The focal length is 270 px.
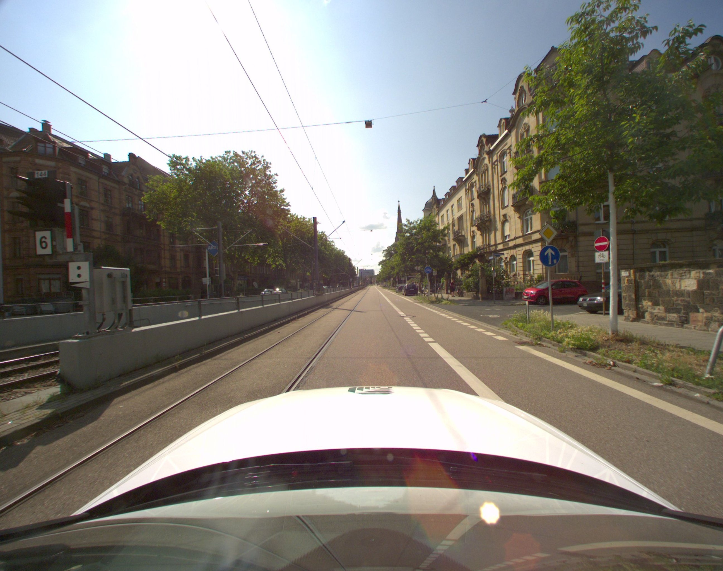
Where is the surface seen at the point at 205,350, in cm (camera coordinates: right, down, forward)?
(-372, 152, 624)

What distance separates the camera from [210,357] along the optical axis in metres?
6.13

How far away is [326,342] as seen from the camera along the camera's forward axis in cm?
750

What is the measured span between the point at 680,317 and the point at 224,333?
12715 mm

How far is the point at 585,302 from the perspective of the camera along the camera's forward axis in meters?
12.4

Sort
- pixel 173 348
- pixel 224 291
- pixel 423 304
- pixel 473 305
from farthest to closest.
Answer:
pixel 224 291 → pixel 423 304 → pixel 473 305 → pixel 173 348

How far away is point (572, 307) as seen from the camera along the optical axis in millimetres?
14848

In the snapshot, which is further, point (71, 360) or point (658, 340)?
point (71, 360)

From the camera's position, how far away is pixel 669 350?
4907mm

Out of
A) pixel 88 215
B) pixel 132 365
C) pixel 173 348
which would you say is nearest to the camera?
pixel 132 365

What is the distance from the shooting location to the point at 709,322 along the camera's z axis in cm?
680

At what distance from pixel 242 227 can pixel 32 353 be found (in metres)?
25.6

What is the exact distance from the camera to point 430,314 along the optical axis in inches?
541

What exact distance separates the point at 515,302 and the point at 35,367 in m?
22.3

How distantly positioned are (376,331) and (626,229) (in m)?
23.2

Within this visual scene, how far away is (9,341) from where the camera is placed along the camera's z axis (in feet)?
29.8

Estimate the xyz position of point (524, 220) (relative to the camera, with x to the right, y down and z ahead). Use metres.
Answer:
(14.68, -5.82, 25.20)

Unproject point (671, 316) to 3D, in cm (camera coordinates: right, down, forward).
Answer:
(865, 90, 768)

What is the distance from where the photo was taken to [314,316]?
14298 mm

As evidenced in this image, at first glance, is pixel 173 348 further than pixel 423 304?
No

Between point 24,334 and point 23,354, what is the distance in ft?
3.76

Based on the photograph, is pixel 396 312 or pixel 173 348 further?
pixel 396 312

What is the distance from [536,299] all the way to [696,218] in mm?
15516
